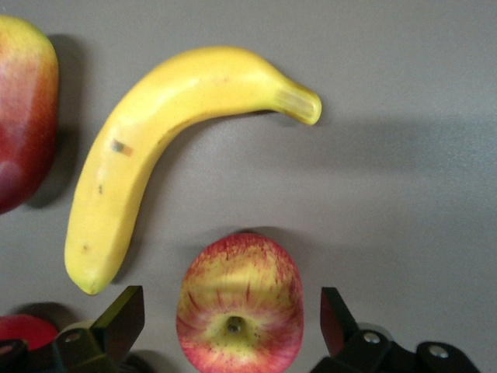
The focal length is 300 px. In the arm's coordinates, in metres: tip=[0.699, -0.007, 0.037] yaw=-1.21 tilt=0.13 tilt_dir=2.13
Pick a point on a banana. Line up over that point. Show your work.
Banana: pixel (155, 148)
Going straight down, the gripper lands at: (232, 303)
Gap right in the picture ≈ -0.043 m
Gap up in the picture ≈ 0.086 m
Picture right, in the arm's axes = (cos(yaw), sin(yaw)) = (cos(-1.21), sin(-1.21)) = (0.353, -0.936)
Picture up, in the arm's axes = (-sin(yaw), cos(yaw)) = (0.936, 0.353)
Move = gap right · picture right + gap up · picture up = -0.043 · (0.353, -0.936) + 0.086 · (0.936, 0.353) = (0.065, 0.071) m
Target = tip + move = (0.699, -0.007) + (0.065, 0.071) = (0.764, 0.064) m
Distance to move = √(0.065² + 0.071²) = 0.096 m
Lined up to begin with (within 0.02 m)? 0.096 ≥ 0.02, so no
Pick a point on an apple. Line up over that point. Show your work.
Apple: pixel (239, 311)
Going straight down, the gripper lands at: (232, 303)
Gap right in the picture ≈ 0.008 m
Gap up in the picture ≈ 0.009 m, after correcting for the viewing angle (in raw pixels, the point is below the landing spot)
Picture right, in the arm's axes = (cos(yaw), sin(yaw)) = (cos(-1.21), sin(-1.21)) = (0.353, -0.936)
Picture up, in the arm's axes = (-sin(yaw), cos(yaw)) = (0.936, 0.353)
Move = gap right · picture right + gap up · picture up = 0.008 · (0.353, -0.936) + 0.009 · (0.936, 0.353) = (0.011, -0.004) m
Target = tip + move = (0.699, -0.007) + (0.011, -0.004) = (0.710, -0.011) m
Distance to move = √(0.011² + (-0.004)²) = 0.012 m
Lined up to begin with (within 0.02 m)? 0.012 < 0.02, so yes
